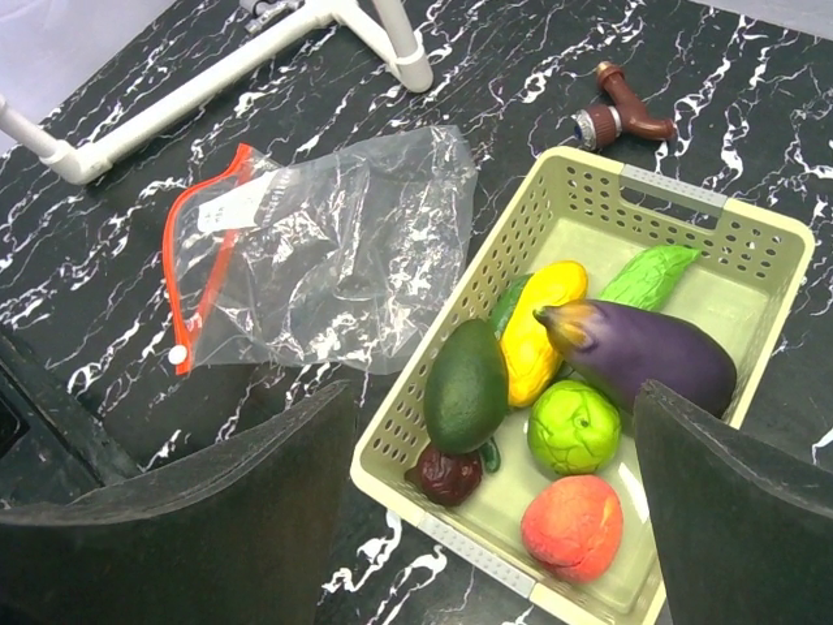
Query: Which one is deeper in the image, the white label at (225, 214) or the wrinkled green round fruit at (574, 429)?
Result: white label
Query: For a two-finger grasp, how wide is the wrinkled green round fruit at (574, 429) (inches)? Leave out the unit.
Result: 2.4
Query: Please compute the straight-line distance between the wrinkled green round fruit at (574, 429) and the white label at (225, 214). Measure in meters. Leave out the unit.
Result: 0.334
